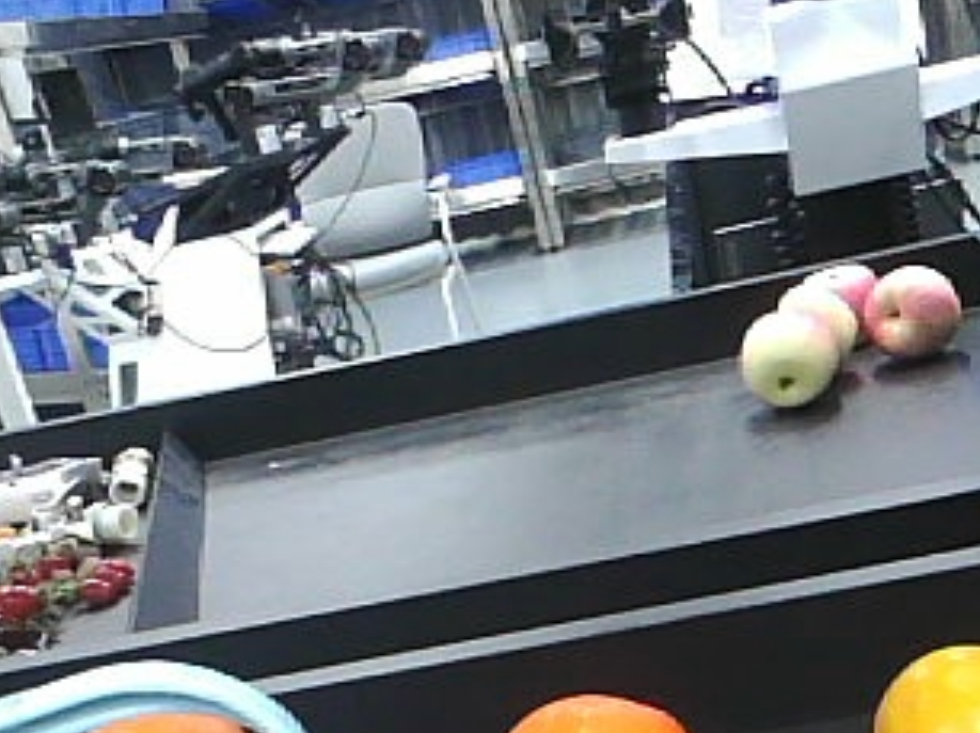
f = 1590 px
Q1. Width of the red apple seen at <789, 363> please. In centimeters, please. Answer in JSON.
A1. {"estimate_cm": 8.0}

